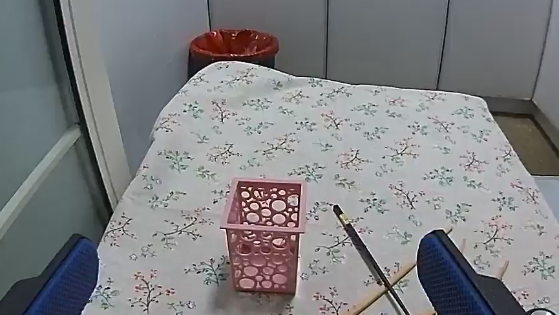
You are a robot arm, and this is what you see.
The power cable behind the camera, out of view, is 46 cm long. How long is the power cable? 46 cm
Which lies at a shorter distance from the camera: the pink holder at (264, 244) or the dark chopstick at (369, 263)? The pink holder
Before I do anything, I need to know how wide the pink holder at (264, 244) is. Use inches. 2.7 inches
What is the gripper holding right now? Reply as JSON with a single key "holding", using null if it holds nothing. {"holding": null}
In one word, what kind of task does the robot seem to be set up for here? Tidying
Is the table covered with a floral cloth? Yes, the table is covered with a white cloth that has a floral pattern.
